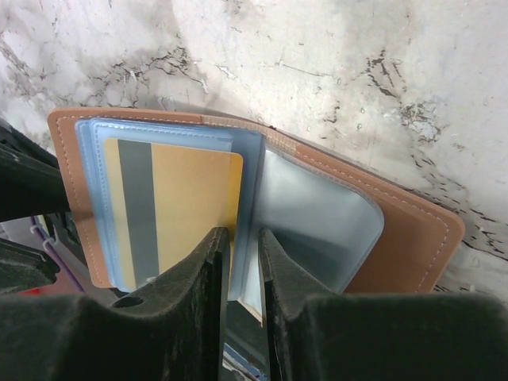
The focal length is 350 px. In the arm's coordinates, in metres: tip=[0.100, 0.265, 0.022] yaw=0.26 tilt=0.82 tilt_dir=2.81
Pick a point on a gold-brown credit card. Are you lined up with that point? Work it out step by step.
Gold-brown credit card: pixel (179, 203)
Going straight down, the gripper lands at: (246, 234)
Gap right in the image: about -0.020 m
Gap up in the image: about 0.016 m
Image right, in the arm's axes = (cos(yaw), sin(yaw)) = (cos(0.26), sin(0.26)) = (0.966, 0.257)
Image up, in the arm's axes = (-sin(yaw), cos(yaw)) = (-0.257, 0.966)
Move = gap right * image right + gap up * image up = -0.020 * (0.966, 0.257) + 0.016 * (-0.257, 0.966) = (-0.023, 0.010) m
Goal = tip + move = (0.100, 0.265) + (-0.023, 0.010) = (0.077, 0.275) m
Length of the move = sqrt((-0.023)^2 + 0.010^2) = 0.025 m
Lined up (within 0.02 m)? 0.025 >= 0.02, so no
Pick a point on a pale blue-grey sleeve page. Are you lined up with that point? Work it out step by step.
Pale blue-grey sleeve page: pixel (313, 214)
Going straight down, the gripper lands at: (246, 234)
Gap right in the image: about 0.031 m
Gap up in the image: about 0.020 m
Image right, in the arm's axes = (cos(yaw), sin(yaw)) = (cos(0.26), sin(0.26)) = (0.966, 0.257)
Image up, in the arm's axes = (-sin(yaw), cos(yaw)) = (-0.257, 0.966)
Move = gap right * image right + gap up * image up = 0.031 * (0.966, 0.257) + 0.020 * (-0.257, 0.966) = (0.025, 0.027) m
Goal = tip + move = (0.100, 0.265) + (0.025, 0.027) = (0.125, 0.292) m
Length of the move = sqrt(0.025^2 + 0.027^2) = 0.037 m
Lined up (within 0.02 m)? 0.037 >= 0.02, so no
